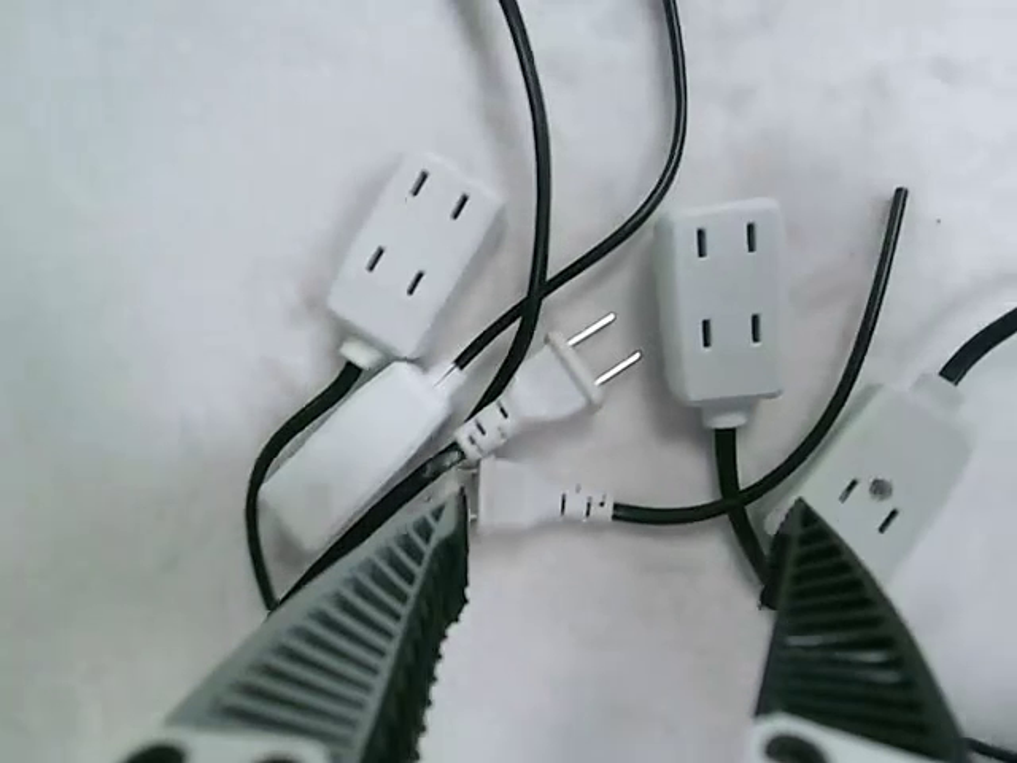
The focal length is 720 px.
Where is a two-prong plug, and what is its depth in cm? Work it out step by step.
Pixel: (552, 388)
Edges: (521, 367), (572, 416)
Size in pixels = √((572 - 521)² + (416 - 367)²) = 71 px
Real size ≈ 1.8 cm
Distance from the camera = focal length · real size / size in pixels = 720 · 1.8 / 71 = 18.3 cm
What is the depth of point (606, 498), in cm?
18.3
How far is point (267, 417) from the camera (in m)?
0.186
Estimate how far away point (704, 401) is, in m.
0.174
